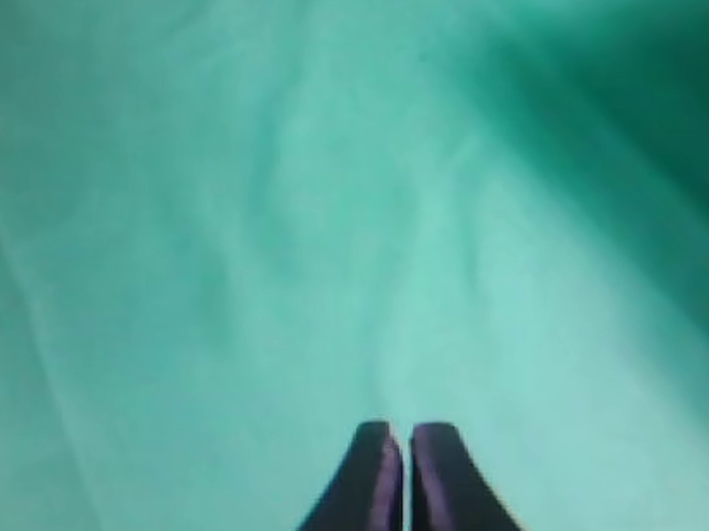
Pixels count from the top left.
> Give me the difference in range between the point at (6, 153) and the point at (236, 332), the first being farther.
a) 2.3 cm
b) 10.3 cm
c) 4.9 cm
b) 10.3 cm
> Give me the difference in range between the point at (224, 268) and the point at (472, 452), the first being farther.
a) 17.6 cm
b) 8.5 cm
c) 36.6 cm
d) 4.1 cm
b) 8.5 cm
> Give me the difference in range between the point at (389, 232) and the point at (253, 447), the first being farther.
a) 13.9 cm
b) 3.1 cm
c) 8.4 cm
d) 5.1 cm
c) 8.4 cm
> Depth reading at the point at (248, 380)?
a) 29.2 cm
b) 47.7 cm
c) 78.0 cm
b) 47.7 cm
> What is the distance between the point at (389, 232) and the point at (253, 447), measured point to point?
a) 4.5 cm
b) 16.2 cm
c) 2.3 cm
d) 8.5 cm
b) 16.2 cm
